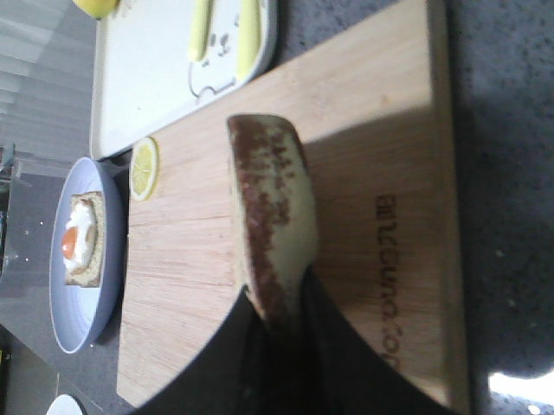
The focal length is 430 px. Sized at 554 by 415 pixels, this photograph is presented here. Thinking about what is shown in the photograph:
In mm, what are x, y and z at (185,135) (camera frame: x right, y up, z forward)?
(-71, 50, 342)

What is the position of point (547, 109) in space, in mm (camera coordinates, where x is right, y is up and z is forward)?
(98, 32, 155)

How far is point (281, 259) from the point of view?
9.8 cm

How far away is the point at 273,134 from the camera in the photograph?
0.357 feet

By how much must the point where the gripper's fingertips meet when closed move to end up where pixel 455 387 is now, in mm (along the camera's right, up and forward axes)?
(62, -37, 39)

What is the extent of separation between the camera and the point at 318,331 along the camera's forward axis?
0.280ft

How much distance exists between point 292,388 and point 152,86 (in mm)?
401

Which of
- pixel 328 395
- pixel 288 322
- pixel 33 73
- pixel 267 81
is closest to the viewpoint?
pixel 328 395

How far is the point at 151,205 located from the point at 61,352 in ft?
1.17

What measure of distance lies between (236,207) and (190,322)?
0.729 feet

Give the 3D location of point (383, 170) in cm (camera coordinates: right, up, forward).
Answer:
(4.7, 1.2, 18.4)

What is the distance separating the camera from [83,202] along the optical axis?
1.619 feet

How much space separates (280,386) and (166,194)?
10.98 inches

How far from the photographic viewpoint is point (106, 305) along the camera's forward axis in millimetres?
438

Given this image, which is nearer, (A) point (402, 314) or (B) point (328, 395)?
(B) point (328, 395)

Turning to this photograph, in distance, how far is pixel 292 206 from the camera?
3.96 inches

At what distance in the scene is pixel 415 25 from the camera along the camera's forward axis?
18.2 cm

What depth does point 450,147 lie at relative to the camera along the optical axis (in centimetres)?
17.4

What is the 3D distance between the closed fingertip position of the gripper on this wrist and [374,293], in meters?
0.07

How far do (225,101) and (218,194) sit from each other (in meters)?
0.07

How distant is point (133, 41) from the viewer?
500 millimetres

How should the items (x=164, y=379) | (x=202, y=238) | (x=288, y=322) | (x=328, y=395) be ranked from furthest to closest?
(x=164, y=379), (x=202, y=238), (x=288, y=322), (x=328, y=395)

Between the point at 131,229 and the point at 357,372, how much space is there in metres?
0.37

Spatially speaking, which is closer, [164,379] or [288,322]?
[288,322]

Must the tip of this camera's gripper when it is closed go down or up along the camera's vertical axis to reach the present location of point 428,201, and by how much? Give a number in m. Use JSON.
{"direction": "up", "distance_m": 0.030}

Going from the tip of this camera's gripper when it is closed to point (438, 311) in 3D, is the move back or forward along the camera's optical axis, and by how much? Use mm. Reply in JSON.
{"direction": "forward", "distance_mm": 42}

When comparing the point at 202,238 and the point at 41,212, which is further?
the point at 41,212
